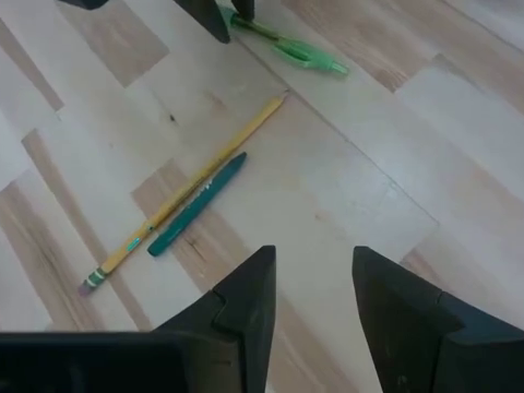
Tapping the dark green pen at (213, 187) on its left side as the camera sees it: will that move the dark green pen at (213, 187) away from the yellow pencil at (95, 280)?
Yes.
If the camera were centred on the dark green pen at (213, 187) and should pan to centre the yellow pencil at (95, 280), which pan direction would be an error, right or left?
Right.
